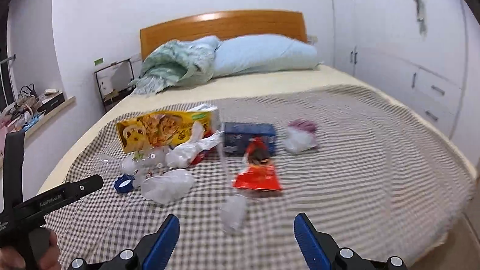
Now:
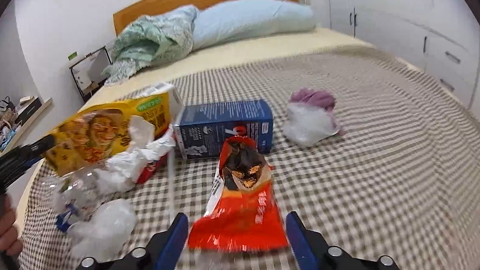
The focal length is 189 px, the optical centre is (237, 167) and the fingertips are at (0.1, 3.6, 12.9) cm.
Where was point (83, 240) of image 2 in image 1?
[156, 188]
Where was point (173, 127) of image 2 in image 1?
[220, 132]
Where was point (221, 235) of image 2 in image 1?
[249, 182]
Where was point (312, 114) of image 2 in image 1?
[301, 135]
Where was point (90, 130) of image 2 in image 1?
[160, 124]
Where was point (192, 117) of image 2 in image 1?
[230, 129]
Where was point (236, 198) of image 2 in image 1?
[256, 168]
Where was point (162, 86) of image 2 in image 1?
[208, 106]
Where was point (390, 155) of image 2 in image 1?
[350, 161]
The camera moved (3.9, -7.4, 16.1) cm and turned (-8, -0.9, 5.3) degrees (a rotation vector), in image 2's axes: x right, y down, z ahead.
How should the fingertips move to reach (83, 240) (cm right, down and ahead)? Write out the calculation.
In image 1: (156, 188)
Lens distortion: too large to triangulate
Estimated depth ≈ 14.6 cm
Right of the camera ≈ -17.2 cm
Down from the camera ≈ 8.2 cm
Offset = (right, down, depth) - fingertips = (-17.2, 8.2, 14.6) - (0.1, 3.6, 12.9) = (-17.3, 4.6, 1.7) cm
Would the fingertips close on that exact spot? no
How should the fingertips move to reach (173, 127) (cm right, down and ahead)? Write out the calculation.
In image 1: (220, 132)
Lens distortion: small
Corrected for the turn = (220, 132) rotated by (8, 0.9, -5.3) degrees = (218, 106)
Parallax in x = 218 - 173 = 45 px
Pixels from centre = 218 - 237 = -19 px
Depth = (focal length * move right - pixels from centre * move ahead) / parallax = (189 * 3.9 - (-19) * 16.1) / 45 = (737.1 - (-305.9)) / 45 = 1043 / 45 = 23.2 cm
Right of the camera ≈ -8.3 cm
Down from the camera ≈ -5.2 cm
Offset = (right, down, depth) - fingertips = (-8.3, -5.2, 23.2) - (0.1, 3.6, 12.9) = (-8.4, -8.8, 10.3) cm
Would the fingertips close on that exact spot? no
